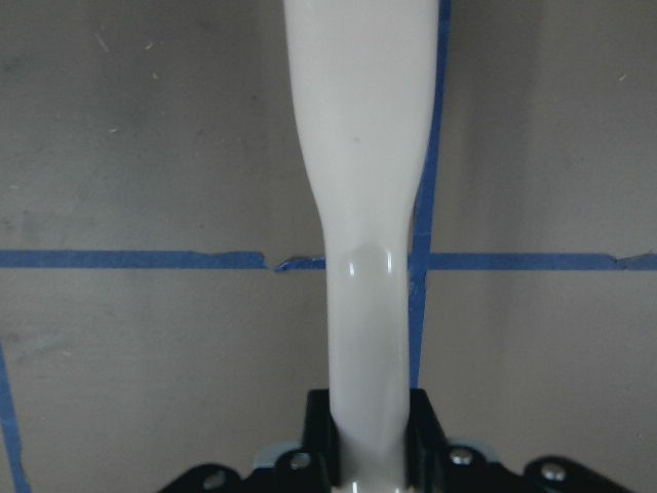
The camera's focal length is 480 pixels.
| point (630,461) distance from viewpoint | 31 centimeters |
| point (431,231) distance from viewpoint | 25 centimeters |
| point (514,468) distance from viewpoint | 30 centimeters |
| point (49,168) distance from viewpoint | 24 centimeters |
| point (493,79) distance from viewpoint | 23 centimeters |
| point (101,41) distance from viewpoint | 22 centimeters |
